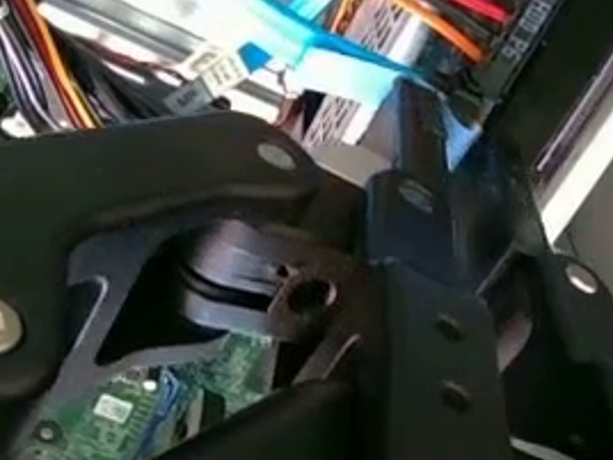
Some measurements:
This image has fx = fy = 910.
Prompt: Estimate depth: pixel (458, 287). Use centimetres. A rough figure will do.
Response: Estimated at 10 centimetres.

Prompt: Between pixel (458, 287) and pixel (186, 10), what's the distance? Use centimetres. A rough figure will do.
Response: Looks like 22 centimetres.

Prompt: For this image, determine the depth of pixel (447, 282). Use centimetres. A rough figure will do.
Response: Maybe 10 centimetres.

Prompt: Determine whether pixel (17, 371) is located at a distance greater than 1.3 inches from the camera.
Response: Yep

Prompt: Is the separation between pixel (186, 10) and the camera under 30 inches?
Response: Yep

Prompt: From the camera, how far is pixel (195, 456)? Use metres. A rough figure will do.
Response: It's about 0.08 metres away.

